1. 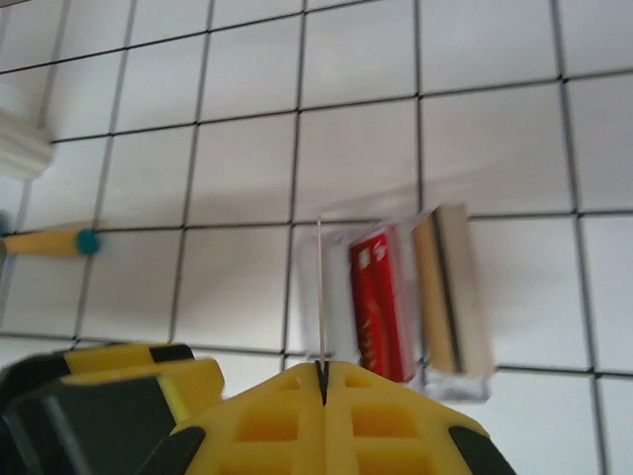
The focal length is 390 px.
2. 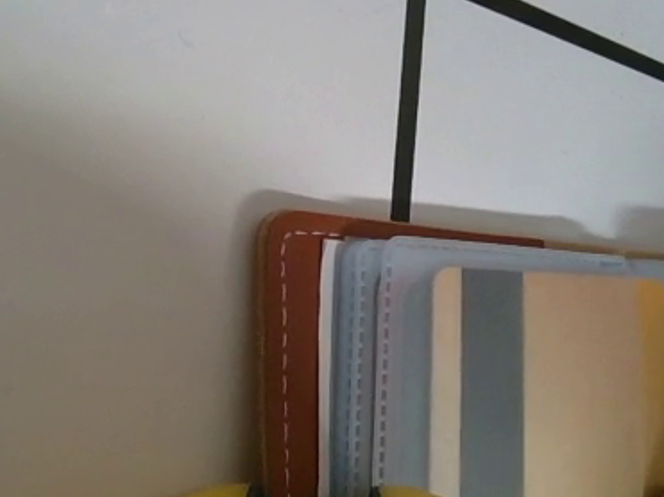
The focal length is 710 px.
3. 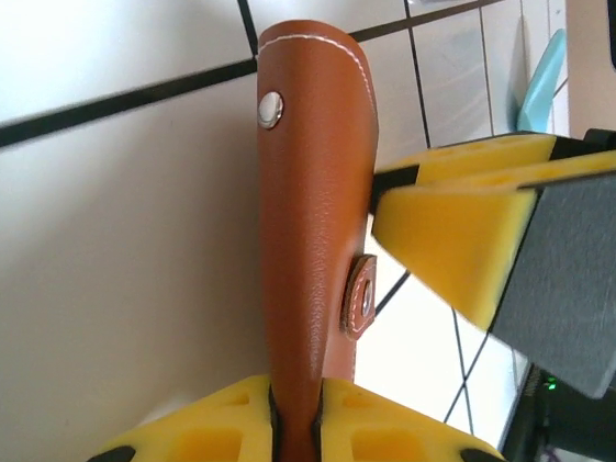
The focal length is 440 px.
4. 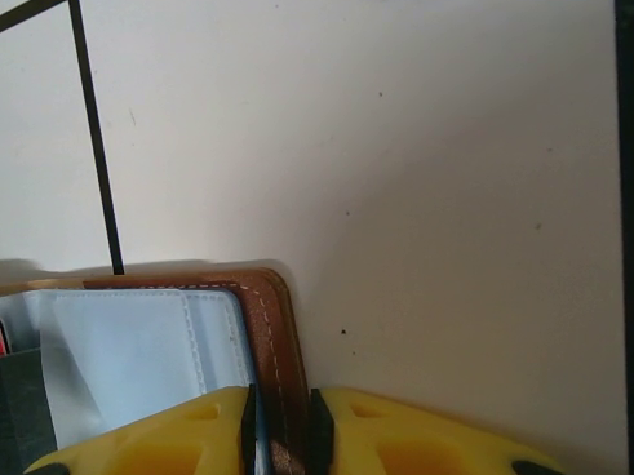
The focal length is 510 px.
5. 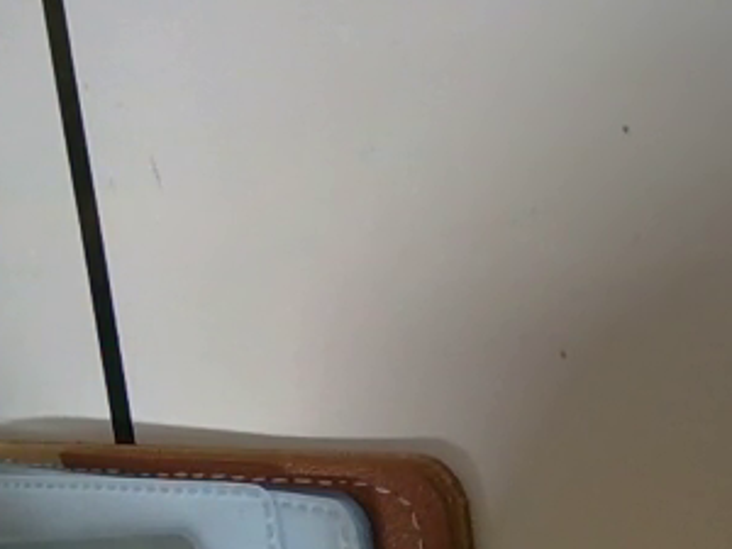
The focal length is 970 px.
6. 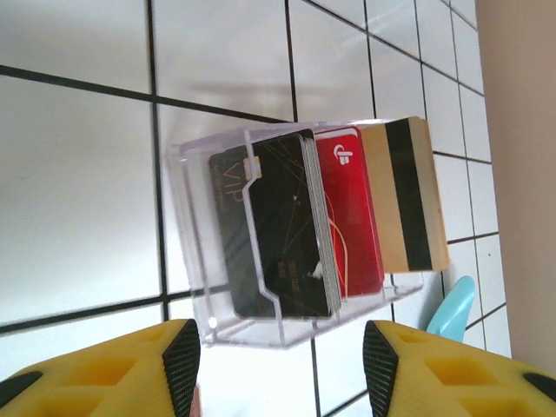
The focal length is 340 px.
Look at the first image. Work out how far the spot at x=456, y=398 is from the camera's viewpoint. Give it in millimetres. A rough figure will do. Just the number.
250
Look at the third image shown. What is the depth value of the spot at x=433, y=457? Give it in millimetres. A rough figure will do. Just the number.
61
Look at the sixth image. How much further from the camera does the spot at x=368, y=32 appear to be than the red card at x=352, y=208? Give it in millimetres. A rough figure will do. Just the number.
131
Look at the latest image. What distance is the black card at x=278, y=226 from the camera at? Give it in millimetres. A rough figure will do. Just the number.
166
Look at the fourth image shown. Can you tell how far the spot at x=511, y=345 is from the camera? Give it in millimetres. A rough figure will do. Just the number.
73
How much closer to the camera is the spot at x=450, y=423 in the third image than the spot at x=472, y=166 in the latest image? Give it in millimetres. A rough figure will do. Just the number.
198
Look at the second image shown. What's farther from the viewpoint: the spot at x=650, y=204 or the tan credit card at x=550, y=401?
spot at x=650, y=204
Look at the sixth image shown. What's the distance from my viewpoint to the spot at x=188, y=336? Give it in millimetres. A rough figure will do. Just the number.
85
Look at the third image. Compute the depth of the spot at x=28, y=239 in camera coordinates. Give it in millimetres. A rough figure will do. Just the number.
75
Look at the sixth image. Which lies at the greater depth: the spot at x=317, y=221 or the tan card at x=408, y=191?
tan card at x=408, y=191
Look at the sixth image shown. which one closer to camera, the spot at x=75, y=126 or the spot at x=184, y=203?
spot at x=75, y=126
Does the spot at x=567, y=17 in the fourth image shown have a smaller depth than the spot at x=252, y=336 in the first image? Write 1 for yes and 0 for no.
1
